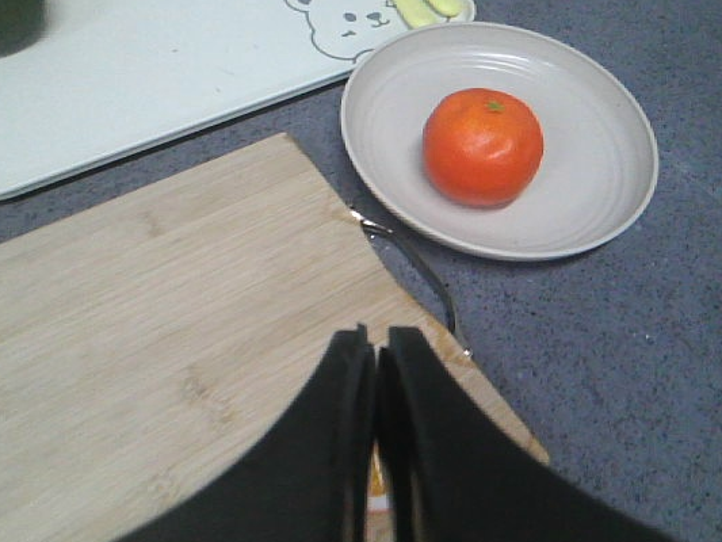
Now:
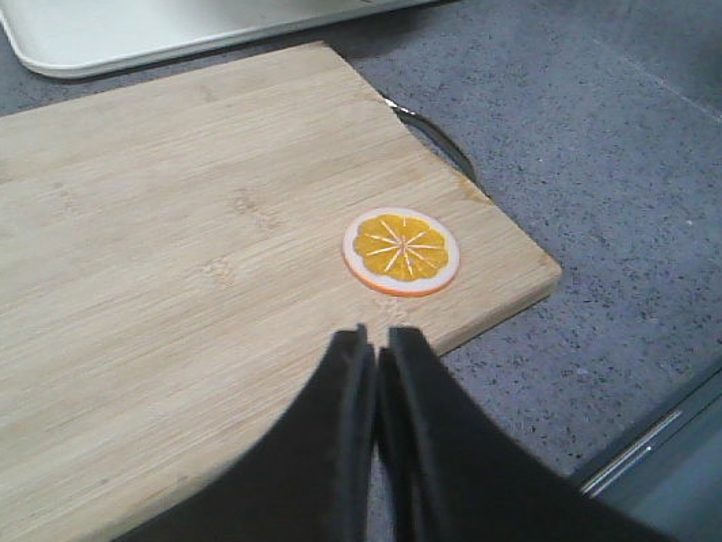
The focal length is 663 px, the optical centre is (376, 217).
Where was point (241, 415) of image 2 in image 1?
out of view
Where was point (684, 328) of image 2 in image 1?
[681, 515]
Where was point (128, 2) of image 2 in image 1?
[64, 79]
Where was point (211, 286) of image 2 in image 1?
hidden
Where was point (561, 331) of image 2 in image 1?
hidden
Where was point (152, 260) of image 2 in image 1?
[88, 483]
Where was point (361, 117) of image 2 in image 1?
[328, 245]
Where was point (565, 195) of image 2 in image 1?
[555, 330]
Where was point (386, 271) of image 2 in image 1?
hidden
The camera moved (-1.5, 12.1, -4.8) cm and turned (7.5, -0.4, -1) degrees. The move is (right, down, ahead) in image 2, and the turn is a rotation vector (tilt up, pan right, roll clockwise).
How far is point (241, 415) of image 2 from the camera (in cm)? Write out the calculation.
In image 1: out of view, so can't triangulate
Depth ≈ 25.9 cm
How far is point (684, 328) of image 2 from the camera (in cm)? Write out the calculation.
In image 1: (681, 515)
Lens distortion: small
With the camera's turn undone = (681, 515) rotated by (-7.5, 0.4, 1) degrees = (703, 634)
Parallax in y = 634 − 328 = 306 px
Pixels from centre = 634 − 217 = 417 px
Depth = (focal length × move down − pixels from centre × move ahead) ÷ parallax = (663 × 12.1 − 417 × (-4.8)) ÷ 306 = (8022.3 − (-2001.6)) ÷ 306 = 10023.9 ÷ 306 = 32.8 cm
